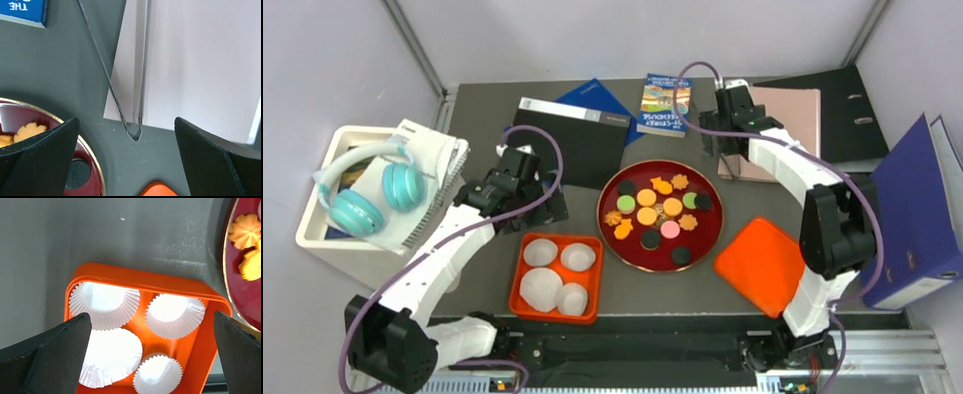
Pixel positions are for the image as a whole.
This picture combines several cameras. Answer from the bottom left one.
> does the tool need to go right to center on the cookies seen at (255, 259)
Yep
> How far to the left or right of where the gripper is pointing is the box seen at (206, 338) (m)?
Right 0.076 m
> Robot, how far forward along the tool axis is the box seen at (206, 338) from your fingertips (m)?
Around 0.054 m
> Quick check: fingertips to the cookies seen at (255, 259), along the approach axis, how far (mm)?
Around 120 mm
